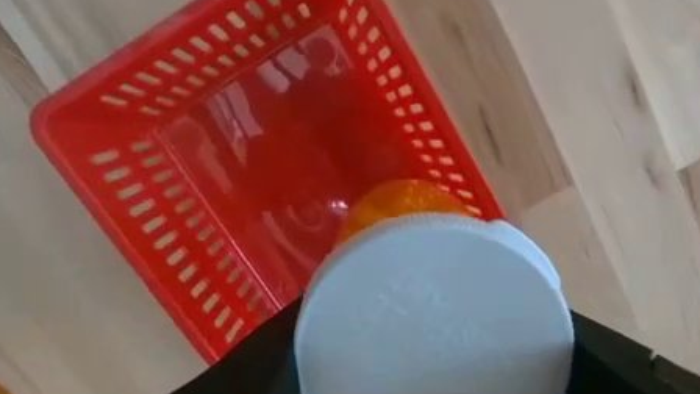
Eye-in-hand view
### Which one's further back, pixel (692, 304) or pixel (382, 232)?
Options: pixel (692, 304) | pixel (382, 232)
pixel (692, 304)

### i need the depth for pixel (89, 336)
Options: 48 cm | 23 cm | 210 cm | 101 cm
23 cm

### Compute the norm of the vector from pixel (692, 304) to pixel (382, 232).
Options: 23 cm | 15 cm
23 cm

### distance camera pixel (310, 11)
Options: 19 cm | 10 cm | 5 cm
19 cm

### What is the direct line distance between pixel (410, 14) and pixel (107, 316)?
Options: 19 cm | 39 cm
19 cm

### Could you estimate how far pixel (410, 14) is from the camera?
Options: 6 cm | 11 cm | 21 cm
21 cm

